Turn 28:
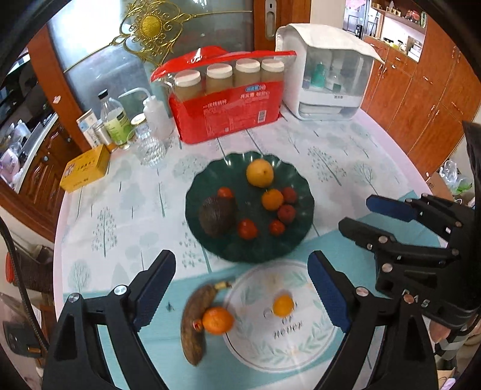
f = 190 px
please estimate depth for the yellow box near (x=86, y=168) about 38.6 cm
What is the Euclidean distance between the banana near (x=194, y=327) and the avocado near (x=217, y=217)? about 18.1 cm
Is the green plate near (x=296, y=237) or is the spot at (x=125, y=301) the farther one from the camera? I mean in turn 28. the green plate near (x=296, y=237)
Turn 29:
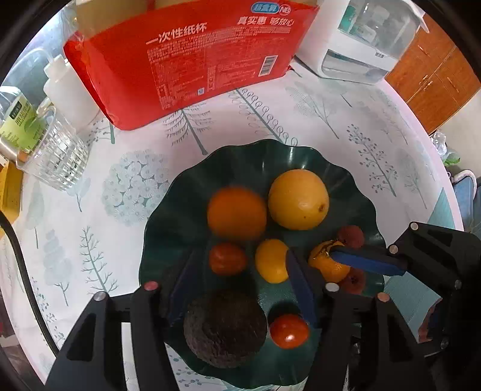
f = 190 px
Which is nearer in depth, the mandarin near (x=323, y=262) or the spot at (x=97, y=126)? the mandarin near (x=323, y=262)
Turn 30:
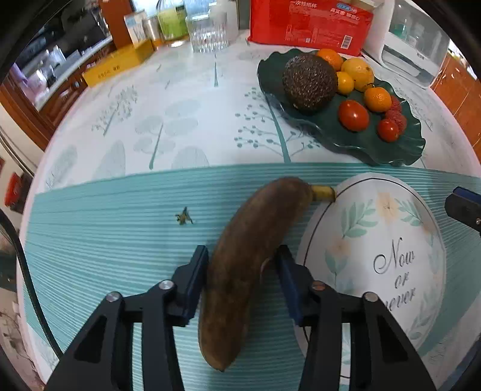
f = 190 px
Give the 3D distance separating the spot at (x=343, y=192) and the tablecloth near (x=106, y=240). about 21.9 cm
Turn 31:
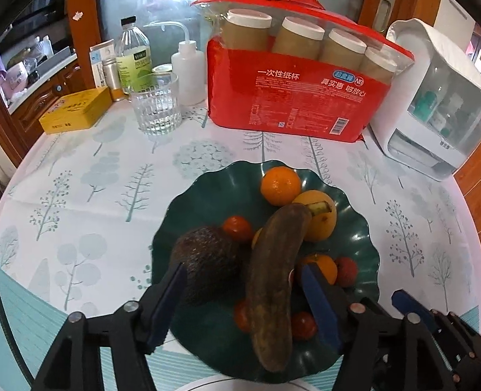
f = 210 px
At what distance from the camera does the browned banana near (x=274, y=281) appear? about 13.4 cm
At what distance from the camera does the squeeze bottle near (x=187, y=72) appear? about 31.8 cm
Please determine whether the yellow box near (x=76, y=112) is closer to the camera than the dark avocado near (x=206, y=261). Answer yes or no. no
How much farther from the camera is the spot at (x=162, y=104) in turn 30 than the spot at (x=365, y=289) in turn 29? 5.3 cm
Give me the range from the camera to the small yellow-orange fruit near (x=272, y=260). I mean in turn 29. about 13.3 cm
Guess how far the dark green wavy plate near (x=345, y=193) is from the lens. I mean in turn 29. about 17.6 cm
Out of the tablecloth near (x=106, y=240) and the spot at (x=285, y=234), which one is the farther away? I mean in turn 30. the tablecloth near (x=106, y=240)
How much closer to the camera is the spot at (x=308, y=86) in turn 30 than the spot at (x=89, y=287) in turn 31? 3.2 cm
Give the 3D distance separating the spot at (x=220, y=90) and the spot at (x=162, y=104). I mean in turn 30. about 8.0 cm
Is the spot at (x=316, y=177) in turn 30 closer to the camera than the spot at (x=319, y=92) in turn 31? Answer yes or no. yes
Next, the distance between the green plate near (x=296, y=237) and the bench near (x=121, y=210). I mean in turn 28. about 38.3 cm
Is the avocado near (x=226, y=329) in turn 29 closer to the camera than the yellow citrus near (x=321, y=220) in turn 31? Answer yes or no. yes
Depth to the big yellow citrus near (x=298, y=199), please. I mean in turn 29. about 13.5 cm
